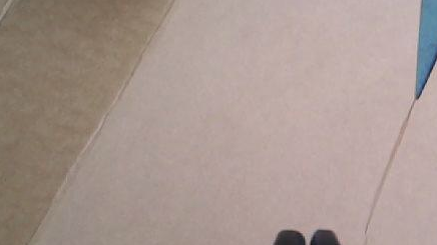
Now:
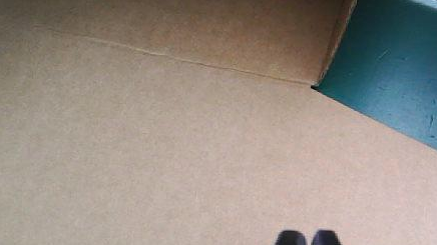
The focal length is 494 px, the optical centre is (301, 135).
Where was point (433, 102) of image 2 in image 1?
out of view
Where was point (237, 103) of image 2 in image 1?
out of view
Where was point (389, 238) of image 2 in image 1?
out of view
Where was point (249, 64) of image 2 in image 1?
out of view
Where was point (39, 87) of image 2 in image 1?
out of view
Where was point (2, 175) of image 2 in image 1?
out of view
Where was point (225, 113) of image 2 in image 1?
out of view
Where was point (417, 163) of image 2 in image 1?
out of view
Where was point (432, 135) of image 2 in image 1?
out of view
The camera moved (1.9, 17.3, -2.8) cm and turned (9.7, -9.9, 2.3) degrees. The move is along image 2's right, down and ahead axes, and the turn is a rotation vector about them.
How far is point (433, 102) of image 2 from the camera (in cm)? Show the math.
In image 1: out of view, so can't triangulate
Depth by eye ≈ 30.8 cm
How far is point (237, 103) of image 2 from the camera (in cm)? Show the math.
In image 1: out of view, so can't triangulate
Depth by eye ≈ 31.2 cm
